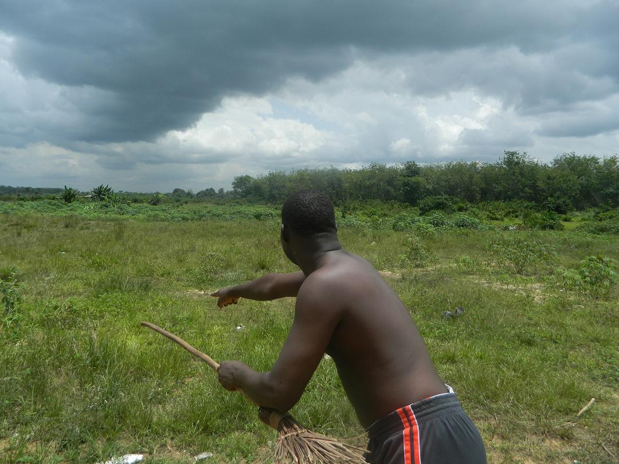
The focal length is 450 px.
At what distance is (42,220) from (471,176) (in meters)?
28.8

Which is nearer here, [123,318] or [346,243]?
[123,318]

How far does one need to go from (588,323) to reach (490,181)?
1208 inches

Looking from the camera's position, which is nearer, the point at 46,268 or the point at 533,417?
the point at 533,417

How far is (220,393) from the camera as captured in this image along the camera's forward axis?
344cm

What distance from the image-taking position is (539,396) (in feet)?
11.8

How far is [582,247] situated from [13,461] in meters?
14.9

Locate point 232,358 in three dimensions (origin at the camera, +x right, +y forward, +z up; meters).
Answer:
(-0.70, 4.18, -1.16)

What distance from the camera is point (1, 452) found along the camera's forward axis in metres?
2.67

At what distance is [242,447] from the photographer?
9.59ft

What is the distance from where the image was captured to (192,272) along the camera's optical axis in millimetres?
8102

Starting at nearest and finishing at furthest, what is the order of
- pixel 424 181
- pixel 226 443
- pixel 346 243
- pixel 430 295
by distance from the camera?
1. pixel 226 443
2. pixel 430 295
3. pixel 346 243
4. pixel 424 181

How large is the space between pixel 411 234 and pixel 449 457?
12534 mm

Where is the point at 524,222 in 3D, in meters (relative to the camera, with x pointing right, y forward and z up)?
(10.92, 23.14, 0.48)

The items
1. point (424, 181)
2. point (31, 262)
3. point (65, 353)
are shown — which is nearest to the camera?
point (65, 353)

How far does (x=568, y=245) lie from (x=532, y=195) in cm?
1918

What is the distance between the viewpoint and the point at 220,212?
3083 cm

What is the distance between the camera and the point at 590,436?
10.4 feet

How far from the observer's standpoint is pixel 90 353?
147 inches

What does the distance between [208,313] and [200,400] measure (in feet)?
8.39

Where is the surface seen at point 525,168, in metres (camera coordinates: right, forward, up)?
(15.93, 33.47, 4.66)

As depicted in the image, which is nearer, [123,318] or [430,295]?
[123,318]

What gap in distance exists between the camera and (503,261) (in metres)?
9.52
